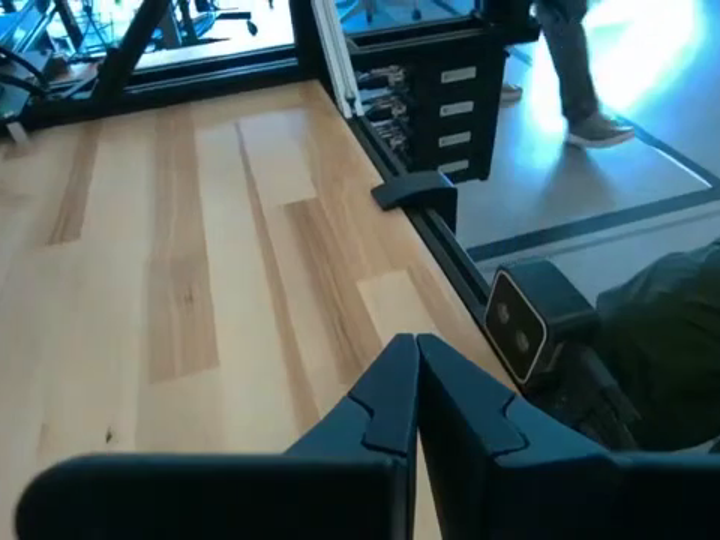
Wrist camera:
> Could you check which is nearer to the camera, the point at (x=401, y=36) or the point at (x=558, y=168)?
the point at (x=401, y=36)
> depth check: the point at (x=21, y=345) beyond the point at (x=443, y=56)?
no
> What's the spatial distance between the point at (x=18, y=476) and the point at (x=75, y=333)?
3.5 in
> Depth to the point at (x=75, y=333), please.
11.8 in
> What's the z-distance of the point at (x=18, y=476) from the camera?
9.1 in
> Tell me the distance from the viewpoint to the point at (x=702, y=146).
78.5 in
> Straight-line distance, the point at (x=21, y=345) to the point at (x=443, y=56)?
20.4 in
